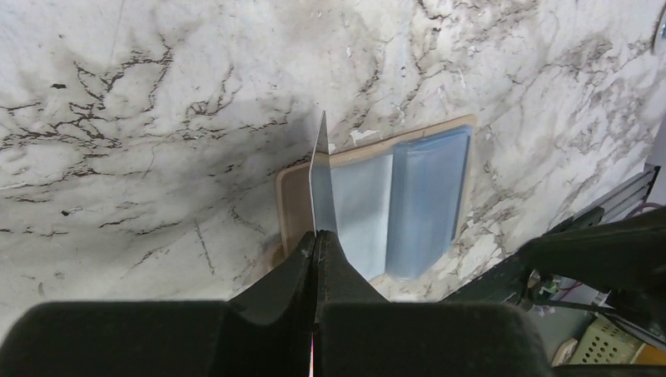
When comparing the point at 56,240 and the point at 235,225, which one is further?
the point at 235,225

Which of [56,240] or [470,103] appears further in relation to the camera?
[470,103]

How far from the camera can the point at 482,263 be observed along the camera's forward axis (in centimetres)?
35.2

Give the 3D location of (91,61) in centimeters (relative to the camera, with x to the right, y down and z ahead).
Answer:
(-7.9, -4.2, 11.9)

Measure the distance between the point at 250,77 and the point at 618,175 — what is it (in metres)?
0.591

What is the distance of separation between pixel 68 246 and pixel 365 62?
152 millimetres

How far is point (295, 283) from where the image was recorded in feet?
0.291

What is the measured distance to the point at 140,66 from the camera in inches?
5.00

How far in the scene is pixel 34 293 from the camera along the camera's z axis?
0.132 meters

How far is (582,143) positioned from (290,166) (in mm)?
370

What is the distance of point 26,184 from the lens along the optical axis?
120 millimetres

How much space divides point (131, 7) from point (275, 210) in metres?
0.102

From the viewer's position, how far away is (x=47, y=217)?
0.126 meters

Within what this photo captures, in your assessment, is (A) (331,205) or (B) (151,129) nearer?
(B) (151,129)

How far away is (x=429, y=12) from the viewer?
0.197 meters

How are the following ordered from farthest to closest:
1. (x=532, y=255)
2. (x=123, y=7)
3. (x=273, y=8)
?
1. (x=532, y=255)
2. (x=273, y=8)
3. (x=123, y=7)

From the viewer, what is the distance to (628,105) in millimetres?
442

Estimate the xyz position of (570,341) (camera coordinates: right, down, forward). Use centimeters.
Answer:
(48.2, 31.1, 71.5)

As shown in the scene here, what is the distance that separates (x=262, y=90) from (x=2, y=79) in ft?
0.277

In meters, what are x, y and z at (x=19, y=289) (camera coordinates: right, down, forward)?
(-0.113, 0.036, 0.129)

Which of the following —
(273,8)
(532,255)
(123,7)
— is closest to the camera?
(123,7)

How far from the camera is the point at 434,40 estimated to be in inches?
8.15

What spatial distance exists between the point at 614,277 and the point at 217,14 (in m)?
0.215
